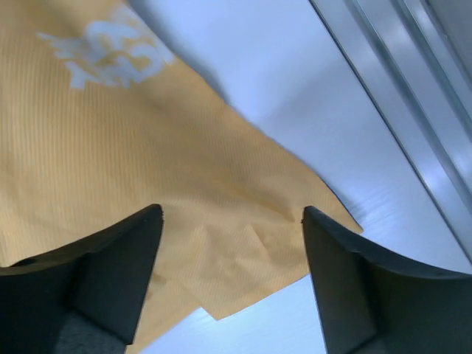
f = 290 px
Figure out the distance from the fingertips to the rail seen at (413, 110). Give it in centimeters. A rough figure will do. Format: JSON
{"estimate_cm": 20}
